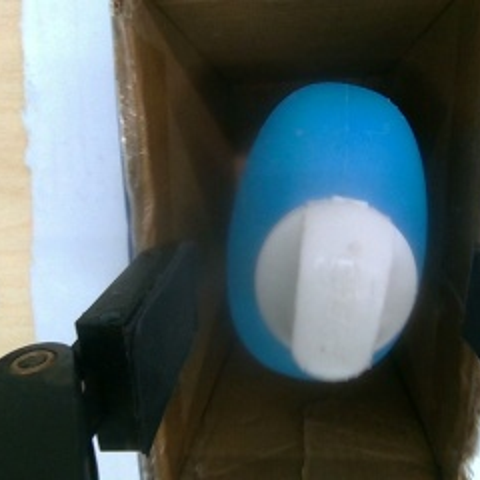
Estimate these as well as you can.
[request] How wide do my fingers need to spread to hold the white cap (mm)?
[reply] 31
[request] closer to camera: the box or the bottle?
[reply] bottle
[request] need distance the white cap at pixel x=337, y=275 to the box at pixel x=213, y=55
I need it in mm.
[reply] 137
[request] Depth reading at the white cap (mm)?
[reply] 80
